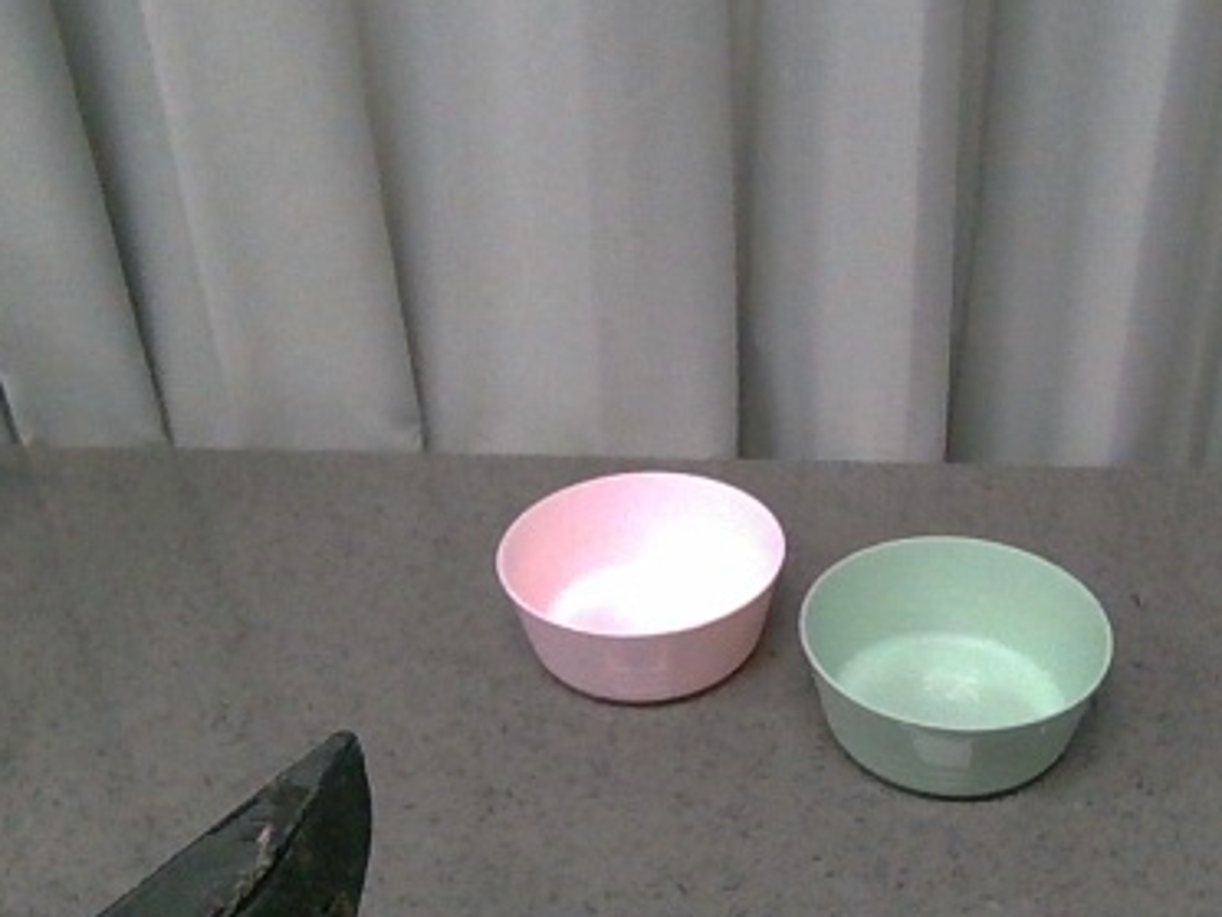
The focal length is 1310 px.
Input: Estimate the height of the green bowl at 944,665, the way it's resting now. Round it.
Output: 5 centimetres
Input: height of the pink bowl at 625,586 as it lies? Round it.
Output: 5 centimetres
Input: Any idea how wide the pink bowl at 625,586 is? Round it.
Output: 11 centimetres
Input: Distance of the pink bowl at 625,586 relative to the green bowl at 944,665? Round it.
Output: 15 centimetres
